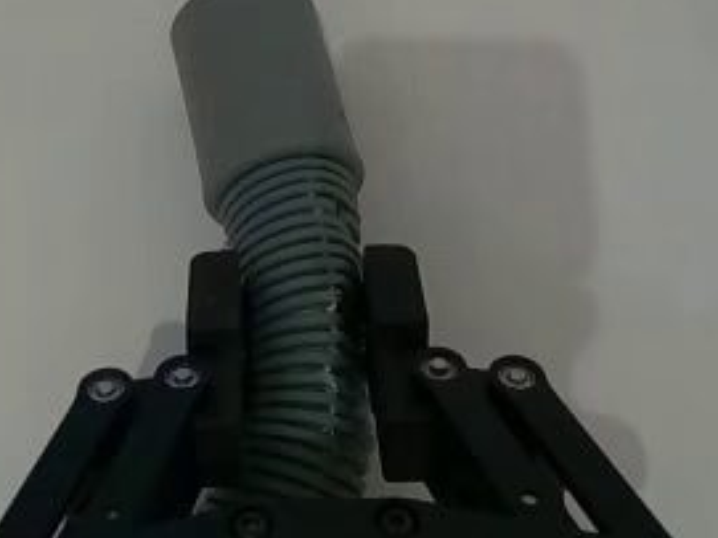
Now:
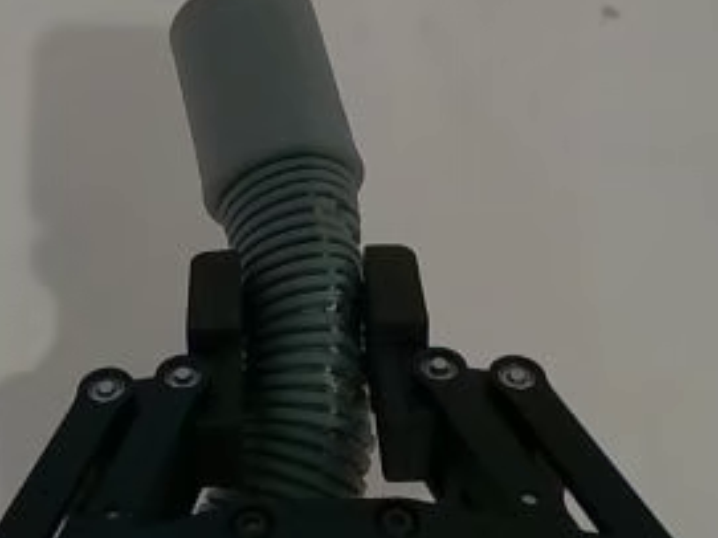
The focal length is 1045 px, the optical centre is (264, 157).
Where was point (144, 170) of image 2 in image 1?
[446, 312]
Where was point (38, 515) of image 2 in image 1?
on the gripper
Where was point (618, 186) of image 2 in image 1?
out of view
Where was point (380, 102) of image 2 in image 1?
out of view
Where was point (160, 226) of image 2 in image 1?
hidden
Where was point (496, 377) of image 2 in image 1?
on the gripper
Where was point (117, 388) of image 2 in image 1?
on the gripper
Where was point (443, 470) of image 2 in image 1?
on the gripper
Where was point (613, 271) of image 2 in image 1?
out of view
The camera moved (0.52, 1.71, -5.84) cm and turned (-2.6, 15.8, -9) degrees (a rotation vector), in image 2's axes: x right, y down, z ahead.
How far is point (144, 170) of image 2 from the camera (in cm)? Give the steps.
Same point in image 1: (446, 312)
Lens distortion: small
Corrected for the turn = (446, 312) rotated by (2.6, -15.8, 9) degrees = (134, 266)
Disparity in y = 266 - 170 = 96 px
Pixels from centre = 266 - 157 = 109 px
Depth = (focal length * move down - pixels from centre * move ahead) / disparity = (1045 * 1.71 - 109 * (-5.84)) / 96 = (1786.95 - (-636.56)) / 96 = 2423.51 / 96 = 25.2 cm
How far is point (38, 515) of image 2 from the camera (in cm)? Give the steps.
Same point in image 1: it moves with the camera, so can't triangulate
Depth: about 13.2 cm
